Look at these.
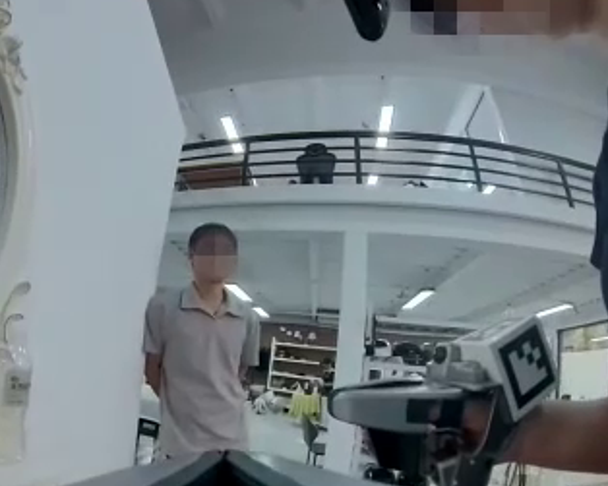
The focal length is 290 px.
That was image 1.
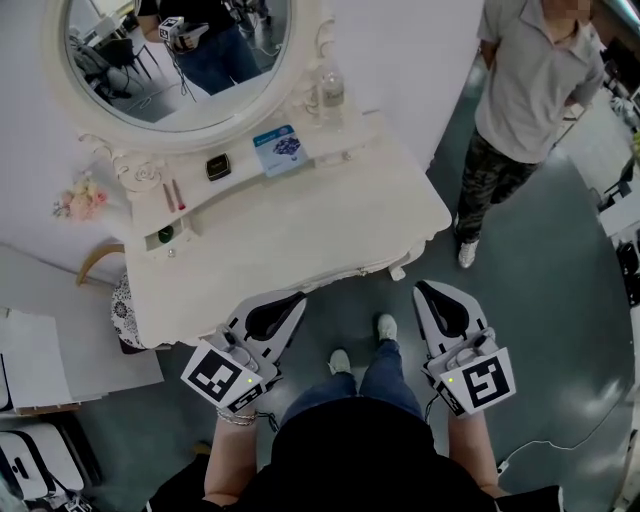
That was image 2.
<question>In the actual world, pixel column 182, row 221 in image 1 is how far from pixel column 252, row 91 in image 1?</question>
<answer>Roughly 2.73 m in a straight line.</answer>
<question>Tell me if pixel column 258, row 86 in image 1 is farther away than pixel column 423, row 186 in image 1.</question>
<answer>yes</answer>
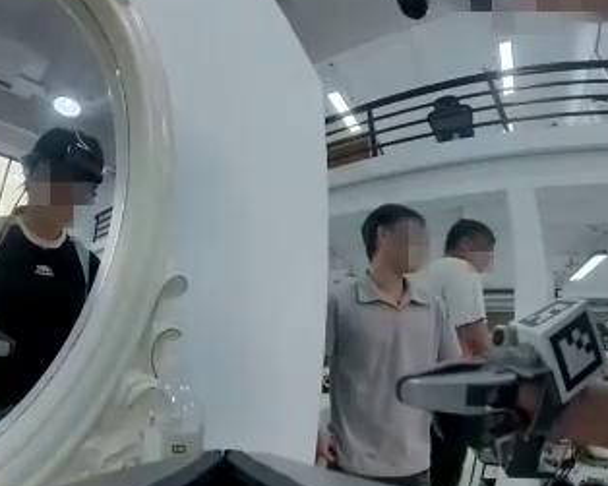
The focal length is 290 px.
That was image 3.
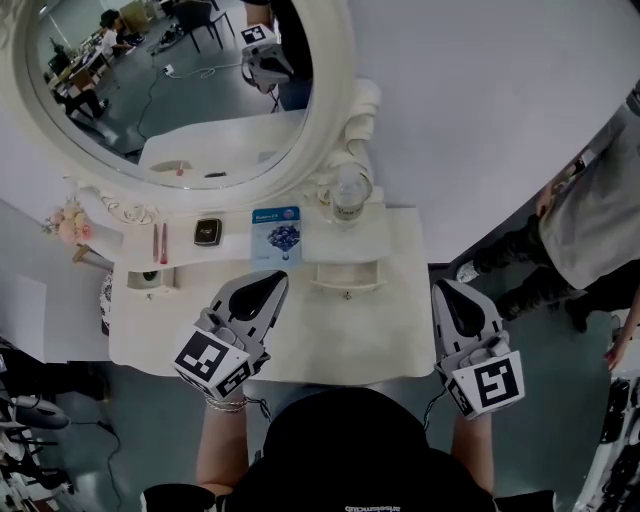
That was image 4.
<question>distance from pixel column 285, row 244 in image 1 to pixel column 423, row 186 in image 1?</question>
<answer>The distance is about 1.48 m.</answer>
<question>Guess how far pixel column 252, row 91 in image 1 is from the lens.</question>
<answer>Approximately 4.47 m.</answer>
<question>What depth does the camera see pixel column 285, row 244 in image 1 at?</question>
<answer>It's 3.09 m away.</answer>
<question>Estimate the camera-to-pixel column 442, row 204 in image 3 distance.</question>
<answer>2.50 m or so.</answer>
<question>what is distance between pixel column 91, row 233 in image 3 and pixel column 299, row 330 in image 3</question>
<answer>About 0.51 m, straight-line.</answer>
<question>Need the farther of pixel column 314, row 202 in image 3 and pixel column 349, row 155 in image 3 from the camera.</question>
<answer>I think pixel column 349, row 155 in image 3.</answer>
